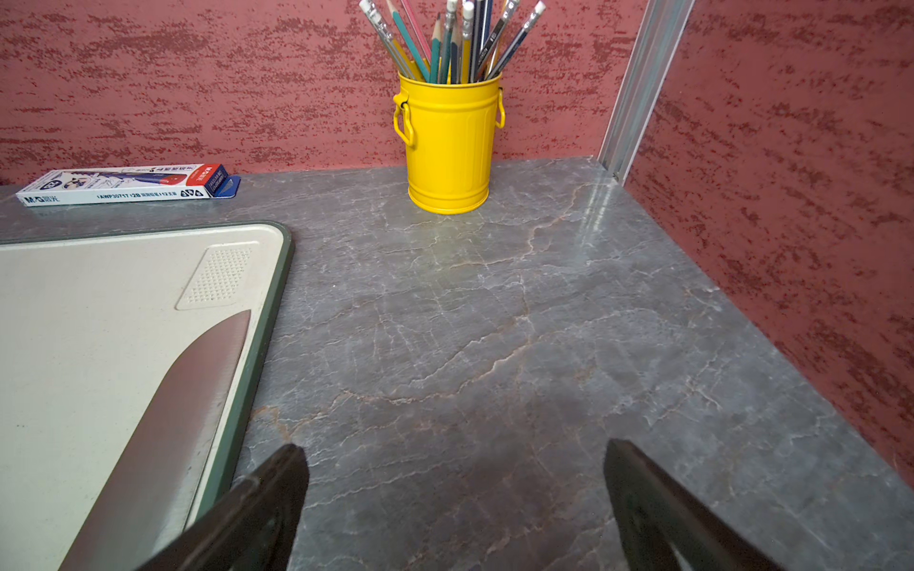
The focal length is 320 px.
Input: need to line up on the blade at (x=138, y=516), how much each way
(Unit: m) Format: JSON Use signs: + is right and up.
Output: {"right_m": -0.157, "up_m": -0.081}
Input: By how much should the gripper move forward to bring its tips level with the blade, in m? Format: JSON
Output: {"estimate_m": 0.030}
